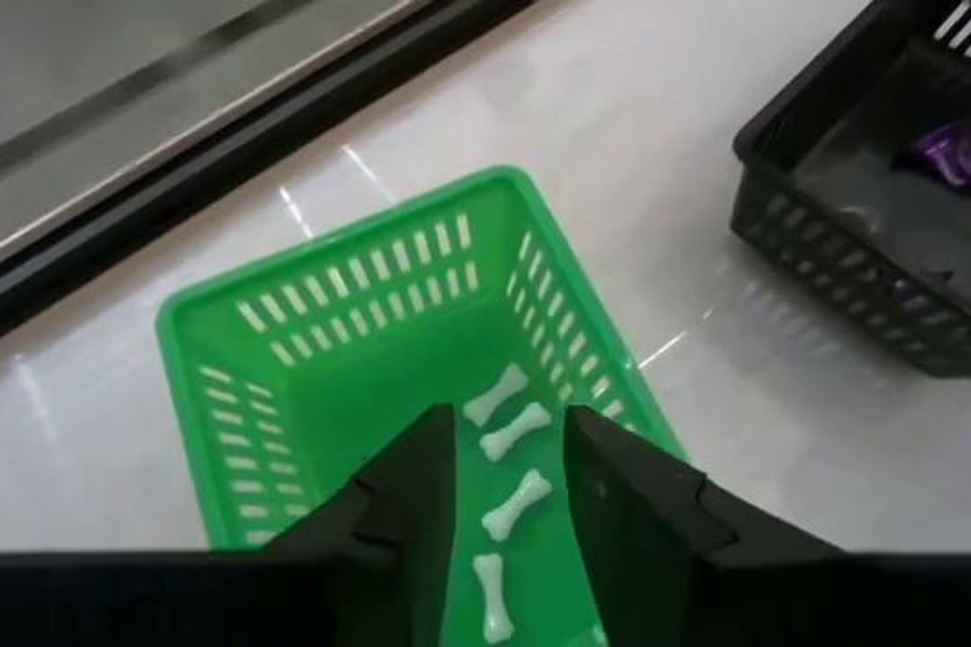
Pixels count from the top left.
### Are the gripper fingertips closer than 20 cm to the green basket located at (328, 252)? Answer yes or no.
yes

### Are the gripper fingertips closer than 10 cm to the purple trinket located at (962, 153)? Answer yes or no.
no

